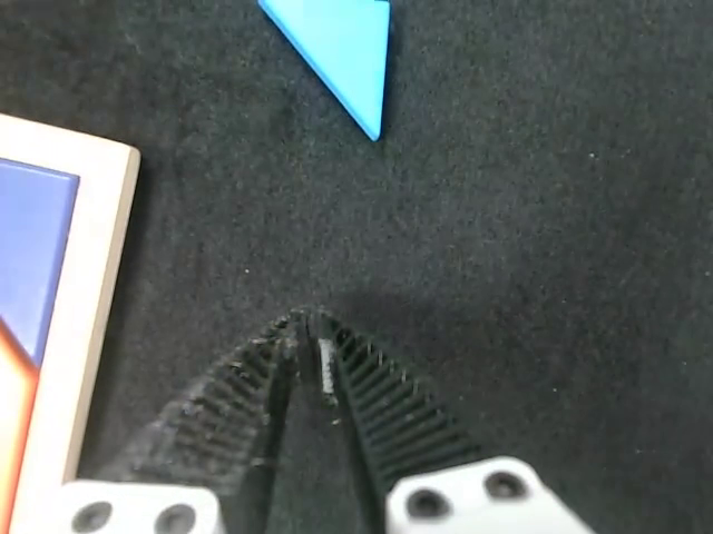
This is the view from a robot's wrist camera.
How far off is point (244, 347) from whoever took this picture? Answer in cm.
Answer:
11.3 cm
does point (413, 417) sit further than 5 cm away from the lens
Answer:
yes
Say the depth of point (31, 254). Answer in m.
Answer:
0.129 m
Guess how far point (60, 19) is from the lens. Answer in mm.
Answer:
131 mm
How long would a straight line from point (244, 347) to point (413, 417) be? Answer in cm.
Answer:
4.1 cm
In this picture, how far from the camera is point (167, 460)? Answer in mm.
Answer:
83 mm
